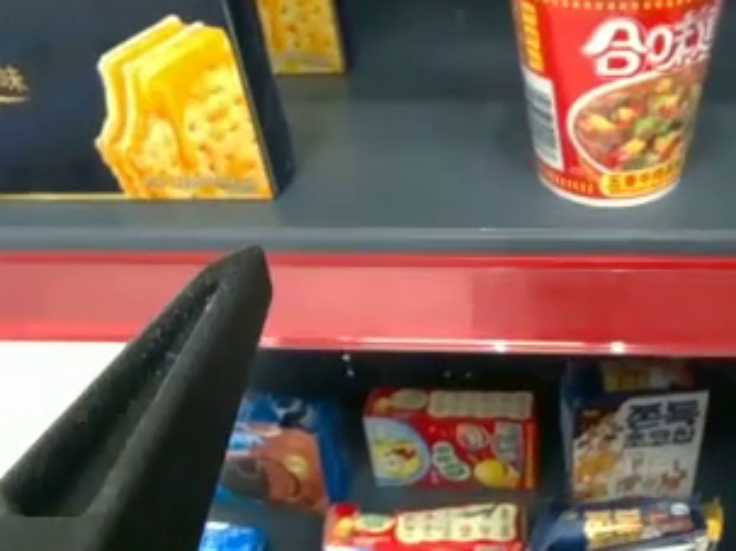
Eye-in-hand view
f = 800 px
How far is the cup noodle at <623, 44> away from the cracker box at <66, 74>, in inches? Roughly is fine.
9 inches
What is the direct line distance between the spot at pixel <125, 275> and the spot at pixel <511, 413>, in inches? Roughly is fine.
15 inches
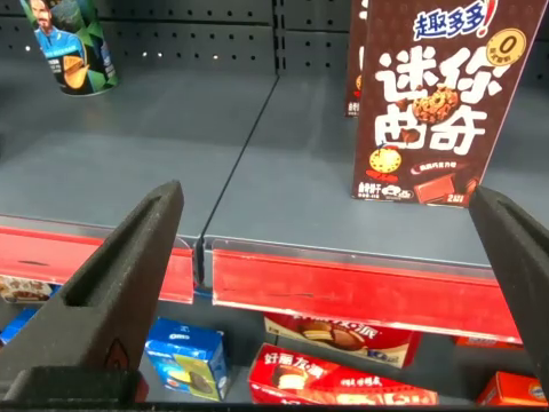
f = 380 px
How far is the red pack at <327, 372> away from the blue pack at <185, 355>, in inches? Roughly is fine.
7 inches
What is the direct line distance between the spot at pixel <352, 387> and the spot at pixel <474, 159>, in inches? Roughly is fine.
14 inches
